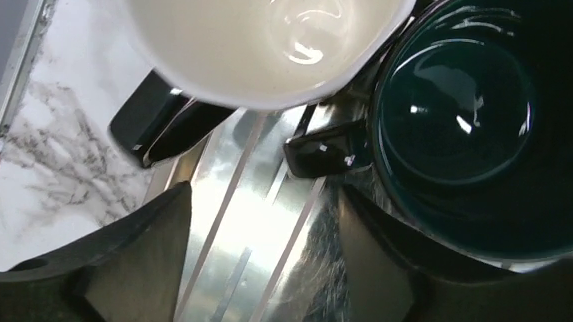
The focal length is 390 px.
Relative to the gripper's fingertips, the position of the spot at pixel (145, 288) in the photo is lower.
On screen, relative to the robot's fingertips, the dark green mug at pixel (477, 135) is higher.
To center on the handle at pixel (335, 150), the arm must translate right.
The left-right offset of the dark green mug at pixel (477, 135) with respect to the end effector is 10.4cm right.
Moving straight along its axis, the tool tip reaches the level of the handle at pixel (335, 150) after 1.1cm.
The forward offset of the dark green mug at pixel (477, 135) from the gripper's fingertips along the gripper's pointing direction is 4.6cm.
